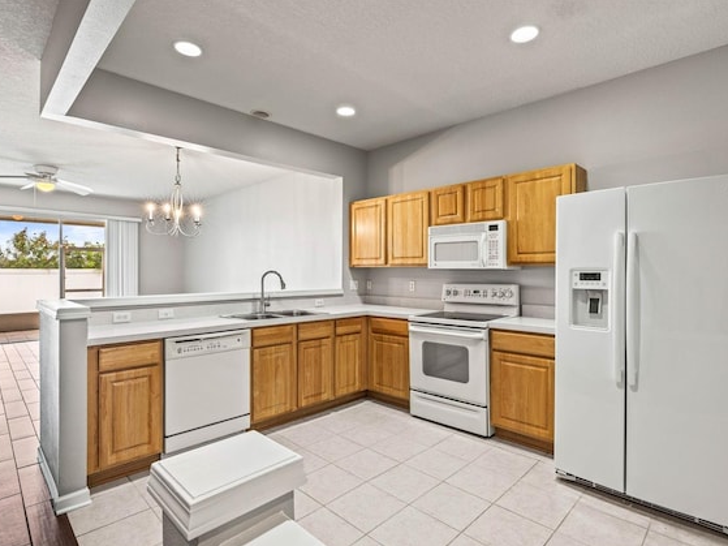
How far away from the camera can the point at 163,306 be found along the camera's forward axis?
11.1ft

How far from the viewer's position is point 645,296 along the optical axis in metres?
2.18

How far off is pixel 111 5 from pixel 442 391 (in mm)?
3176

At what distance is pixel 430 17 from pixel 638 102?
1.73 meters

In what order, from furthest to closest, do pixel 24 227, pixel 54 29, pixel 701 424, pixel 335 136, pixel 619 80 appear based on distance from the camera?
pixel 24 227, pixel 335 136, pixel 619 80, pixel 54 29, pixel 701 424

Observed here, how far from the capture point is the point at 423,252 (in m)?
3.98

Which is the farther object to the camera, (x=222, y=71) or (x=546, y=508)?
(x=222, y=71)

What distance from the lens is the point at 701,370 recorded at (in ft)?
6.58

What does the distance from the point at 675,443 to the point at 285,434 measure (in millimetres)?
2603

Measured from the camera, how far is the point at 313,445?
10.2 ft

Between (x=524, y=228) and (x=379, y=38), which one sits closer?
(x=379, y=38)

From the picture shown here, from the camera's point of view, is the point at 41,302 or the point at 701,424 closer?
the point at 701,424

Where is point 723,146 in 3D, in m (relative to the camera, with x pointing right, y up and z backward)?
(2.34, 0.82, -2.57)

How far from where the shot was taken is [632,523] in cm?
209

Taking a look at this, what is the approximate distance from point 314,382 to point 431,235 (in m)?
1.73

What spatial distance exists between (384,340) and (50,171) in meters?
5.44

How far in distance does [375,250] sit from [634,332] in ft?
8.73

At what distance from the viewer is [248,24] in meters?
2.39

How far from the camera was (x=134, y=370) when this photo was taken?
2647 mm

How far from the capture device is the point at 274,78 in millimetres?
3056

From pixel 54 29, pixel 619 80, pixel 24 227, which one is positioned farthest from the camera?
pixel 24 227

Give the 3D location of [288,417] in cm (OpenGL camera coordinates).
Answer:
(-65, -126, -355)

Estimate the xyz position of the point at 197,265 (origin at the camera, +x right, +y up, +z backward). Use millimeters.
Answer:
(-3452, 163, -8560)
